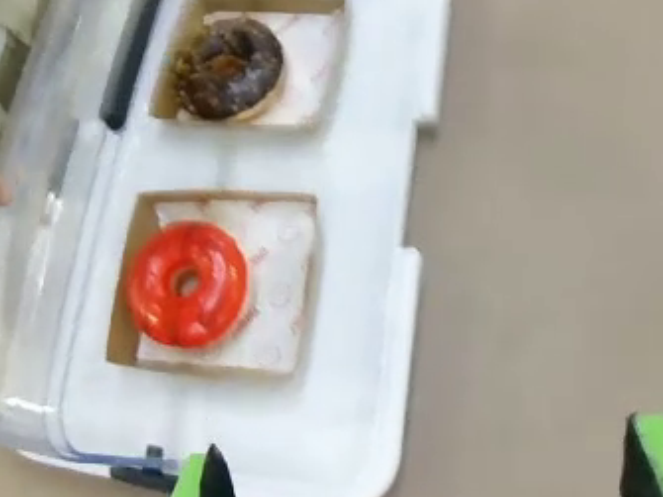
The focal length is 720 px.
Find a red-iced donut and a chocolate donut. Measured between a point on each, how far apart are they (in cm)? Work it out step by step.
Red-iced donut: pixel (190, 274), depth ≈ 50.0 cm
Chocolate donut: pixel (230, 66), depth ≈ 54.5 cm
Offset across the image ≈ 16.1 cm
Depth offset = 54.5 - 50.0 = 4.5 cm
Straight-line distance = √(offset across the image² + depth offset²) = √(16.1² + 4.5²) = 16.7 cm
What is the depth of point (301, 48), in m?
0.567
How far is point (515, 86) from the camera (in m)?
0.531
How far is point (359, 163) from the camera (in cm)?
52.5
